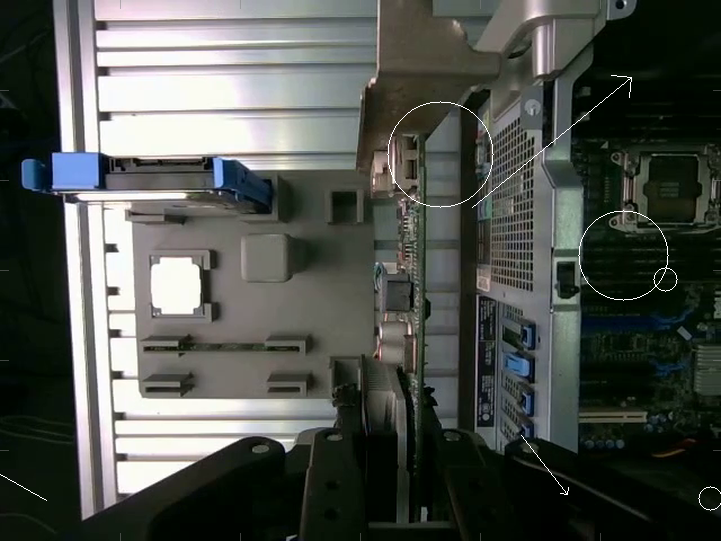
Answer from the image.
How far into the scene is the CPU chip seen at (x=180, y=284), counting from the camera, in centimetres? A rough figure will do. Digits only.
39
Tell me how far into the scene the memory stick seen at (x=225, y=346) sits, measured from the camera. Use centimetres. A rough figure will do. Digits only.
39
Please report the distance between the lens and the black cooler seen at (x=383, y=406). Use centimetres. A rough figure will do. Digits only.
13
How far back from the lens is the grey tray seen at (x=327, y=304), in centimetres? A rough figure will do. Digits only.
40
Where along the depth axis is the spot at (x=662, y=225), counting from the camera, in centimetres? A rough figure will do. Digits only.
38
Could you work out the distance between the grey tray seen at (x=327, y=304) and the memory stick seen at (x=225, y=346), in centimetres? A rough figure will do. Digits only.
10
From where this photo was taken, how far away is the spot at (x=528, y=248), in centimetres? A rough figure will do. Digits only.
27
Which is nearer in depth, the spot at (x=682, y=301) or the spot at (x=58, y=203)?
spot at (x=682, y=301)
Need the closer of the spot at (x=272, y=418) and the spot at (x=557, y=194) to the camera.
spot at (x=557, y=194)
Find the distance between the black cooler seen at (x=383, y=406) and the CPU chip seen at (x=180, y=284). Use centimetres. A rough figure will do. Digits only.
31
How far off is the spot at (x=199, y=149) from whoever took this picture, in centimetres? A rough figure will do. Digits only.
40
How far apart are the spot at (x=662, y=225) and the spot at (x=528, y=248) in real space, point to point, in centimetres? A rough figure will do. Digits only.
20
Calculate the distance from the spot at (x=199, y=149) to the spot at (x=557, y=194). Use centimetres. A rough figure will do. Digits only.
31
